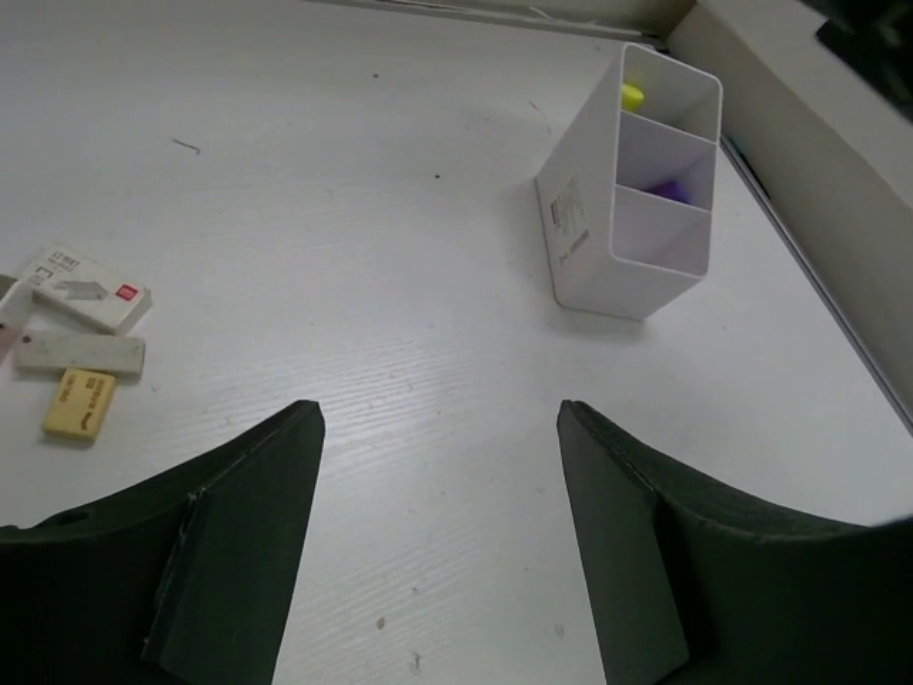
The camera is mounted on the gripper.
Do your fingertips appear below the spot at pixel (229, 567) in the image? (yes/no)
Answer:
No.
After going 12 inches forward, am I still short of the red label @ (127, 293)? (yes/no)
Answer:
no
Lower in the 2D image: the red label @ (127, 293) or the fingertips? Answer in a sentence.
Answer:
The fingertips are lower in the 2D image.
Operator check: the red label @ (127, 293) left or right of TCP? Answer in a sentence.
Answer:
To line up with the red label @ (127, 293), the gripper must shift left.
